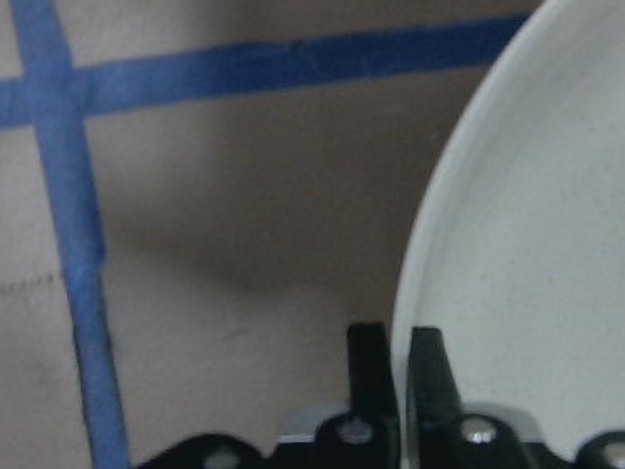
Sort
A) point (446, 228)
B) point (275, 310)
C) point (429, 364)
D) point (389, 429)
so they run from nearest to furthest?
1. point (389, 429)
2. point (429, 364)
3. point (446, 228)
4. point (275, 310)

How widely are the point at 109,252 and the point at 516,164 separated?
0.291ft

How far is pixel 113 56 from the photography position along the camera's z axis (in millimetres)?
159

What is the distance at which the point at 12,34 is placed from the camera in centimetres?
15.5

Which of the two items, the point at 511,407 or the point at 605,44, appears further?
the point at 605,44

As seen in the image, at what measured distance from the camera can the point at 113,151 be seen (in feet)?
0.54

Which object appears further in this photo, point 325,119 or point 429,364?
point 325,119

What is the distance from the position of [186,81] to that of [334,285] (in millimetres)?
56

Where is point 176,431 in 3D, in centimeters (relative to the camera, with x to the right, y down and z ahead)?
(-3.1, 4.5, 18.5)

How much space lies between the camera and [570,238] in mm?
171

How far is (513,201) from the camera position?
0.545 ft

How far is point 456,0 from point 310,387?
0.09 m

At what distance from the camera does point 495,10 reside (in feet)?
0.55

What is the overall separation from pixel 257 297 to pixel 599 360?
0.265 ft

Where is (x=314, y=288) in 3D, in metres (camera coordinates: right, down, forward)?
(0.000, 0.012, 0.180)

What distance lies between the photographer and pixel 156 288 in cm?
17.5

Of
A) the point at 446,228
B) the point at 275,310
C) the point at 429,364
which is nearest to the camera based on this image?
the point at 429,364

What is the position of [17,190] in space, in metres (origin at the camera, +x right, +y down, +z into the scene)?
(-0.061, -0.009, 0.164)

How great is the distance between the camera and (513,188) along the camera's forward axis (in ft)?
0.54

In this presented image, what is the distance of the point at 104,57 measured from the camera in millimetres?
159

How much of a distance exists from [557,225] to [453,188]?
0.03 metres

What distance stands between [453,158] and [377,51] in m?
0.03

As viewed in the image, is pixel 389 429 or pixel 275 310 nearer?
pixel 389 429
